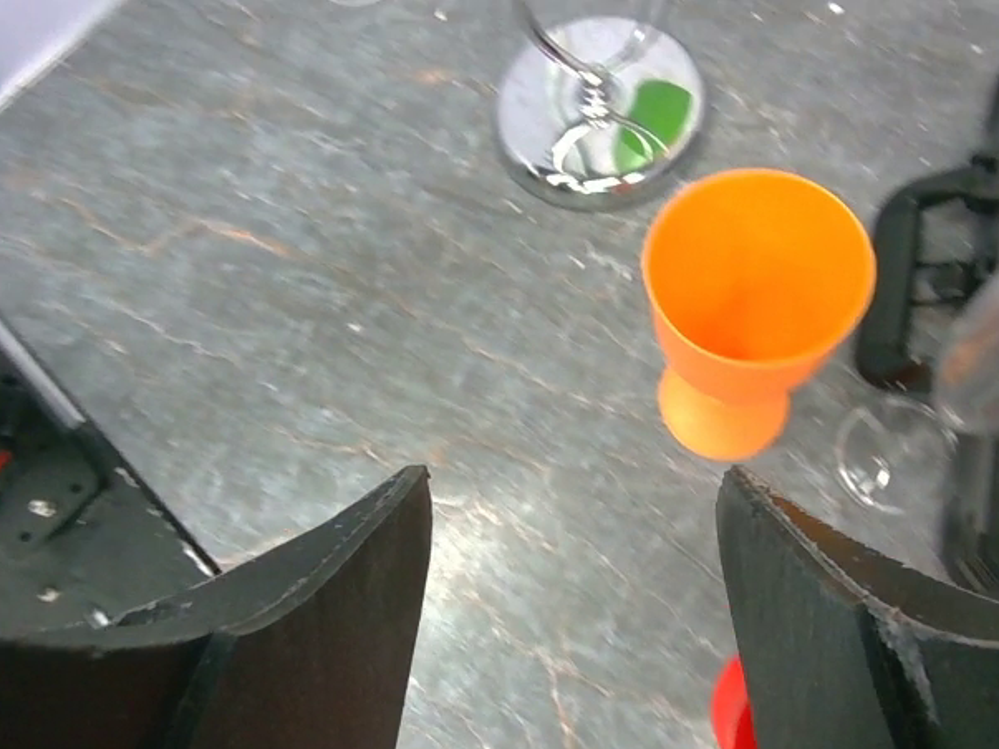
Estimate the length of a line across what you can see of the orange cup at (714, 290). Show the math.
Actual span ≈ 8.0 cm
Opposite edges: (645, 242), (821, 364)
Span in the image = √((821 - 645)² + (364 - 242)²) = 214 px
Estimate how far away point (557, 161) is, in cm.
46.9
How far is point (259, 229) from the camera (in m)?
0.50
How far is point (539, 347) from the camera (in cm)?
44.7
